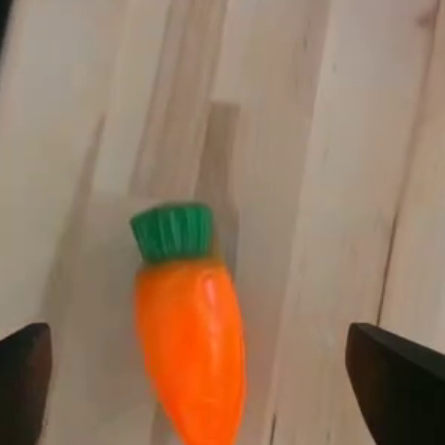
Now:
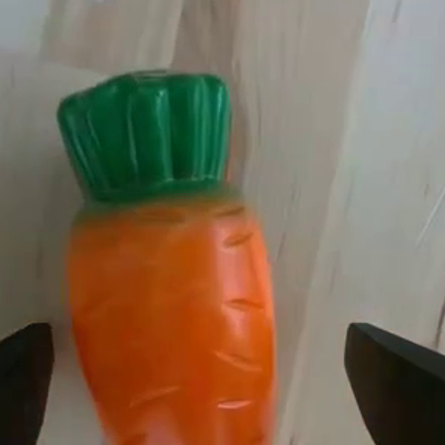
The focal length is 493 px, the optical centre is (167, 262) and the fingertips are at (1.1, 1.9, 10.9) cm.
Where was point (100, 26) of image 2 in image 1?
[156, 177]
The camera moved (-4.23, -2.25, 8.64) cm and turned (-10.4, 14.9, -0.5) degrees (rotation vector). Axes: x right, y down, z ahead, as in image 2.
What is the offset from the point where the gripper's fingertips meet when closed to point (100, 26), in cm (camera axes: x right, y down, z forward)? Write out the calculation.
Same point in image 1: (156, 177)
Lens distortion: small
With the camera's turn undone = (156, 177) rotated by (10.4, -14.9, 0.5) degrees = (21, 74)
Disparity in x = 21 - 100 = -79 px
Pixels from centre = 21 - 167 = -146 px
Depth = (focal length * move right - pixels from centre * move ahead) / disparity = (493 * (-4.23) - (-146) * 8.64) / (-79) = (-2085.39 - (-1261.44)) / (-79) = -823.95 / (-79) = 10.4 cm
Right of the camera = (x - centre x) * depth / focal length = (100 - 167) * 10.4 / 493 = -1.4 cm
Down from the camera = (y - centre y) * depth / focal length = (26 - 262) * 10.4 / 493 = -5.0 cm
Offset = (right, down, depth) - fingertips = (-1.4, -5.0, 10.4) - (1.1, 1.9, 10.9) = (-2.5, -6.9, -0.5) cm
Between the fingers? no
